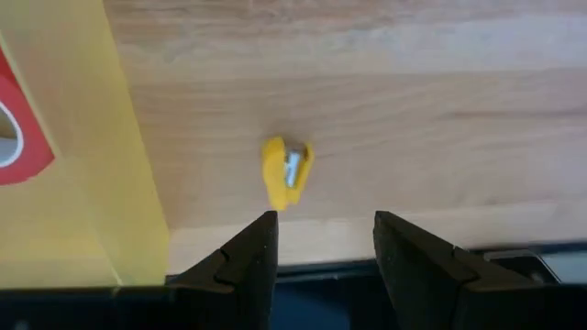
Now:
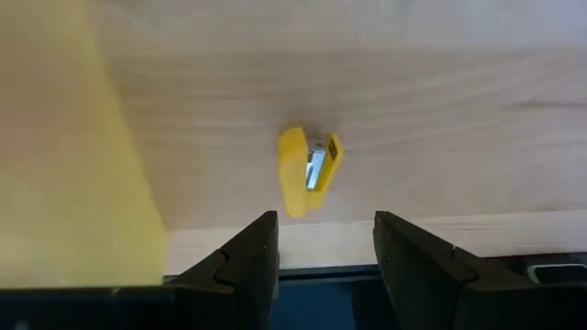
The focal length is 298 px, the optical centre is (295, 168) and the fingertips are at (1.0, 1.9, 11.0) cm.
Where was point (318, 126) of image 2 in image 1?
[294, 135]
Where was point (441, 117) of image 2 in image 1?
[393, 126]
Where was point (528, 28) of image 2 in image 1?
[451, 57]
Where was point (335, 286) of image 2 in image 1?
[321, 282]
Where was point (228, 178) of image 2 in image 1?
[223, 180]
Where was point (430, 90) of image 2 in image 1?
[382, 104]
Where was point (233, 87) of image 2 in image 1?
[227, 106]
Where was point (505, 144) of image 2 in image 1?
[448, 147]
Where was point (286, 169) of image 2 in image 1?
[269, 168]
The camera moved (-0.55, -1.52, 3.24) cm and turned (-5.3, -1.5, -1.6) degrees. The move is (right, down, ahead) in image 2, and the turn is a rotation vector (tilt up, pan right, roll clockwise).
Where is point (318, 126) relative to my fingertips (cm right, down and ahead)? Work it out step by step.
Match in image 1: (294, 135)
Lens distortion: small
Corrected for the turn = (294, 135) rotated by (5.3, 1.5, 1.6) degrees = (303, 107)
Shift in y = 107 - 126 = -19 px
Pixels from centre = 107 - 168 = -61 px
Depth = (focal length * move down - pixels from centre * move ahead) / shift = (298 * (-1.52) - (-61) * 3.24) / (-19) = (-452.96 - (-197.64)) / (-19) = -255.32 / (-19) = 13.4 cm
Right of the camera = (x - centre x) * depth / focal length = (318 - 295) * 13.4 / 298 = 1.0 cm
Down from the camera = (y - centre y) * depth / focal length = (126 - 168) * 13.4 / 298 = -1.9 cm
Offset = (right, down, depth) - fingertips = (1.0, -1.9, 13.4) - (1.0, 1.9, 11.0) = (0.0, -3.8, 2.4) cm
Would closing now pinch that exact spot? no
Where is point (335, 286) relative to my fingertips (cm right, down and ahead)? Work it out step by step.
Match in image 1: (321, 282)
Lens distortion: small
Corrected for the turn = (321, 282) rotated by (5.3, 1.5, 1.6) degrees = (325, 252)
Shift in y = 252 - 286 = -34 px
Pixels from centre = 252 - 168 = 84 px
Depth = (focal length * move down - pixels from centre * move ahead) / shift = (298 * (-1.52) - 84 * 3.24) / (-34) = (-452.96 - 272.16) / (-34) = -725.12 / (-34) = 21.3 cm
Right of the camera = (x - centre x) * depth / focal length = (335 - 295) * 21.3 / 298 = 2.9 cm
Down from the camera = (y - centre y) * depth / focal length = (286 - 168) * 21.3 / 298 = 8.4 cm
Offset = (right, down, depth) - fingertips = (2.9, 8.4, 21.3) - (1.0, 1.9, 11.0) = (1.9, 6.5, 10.3) cm
Would closing now pinch that exact spot? no
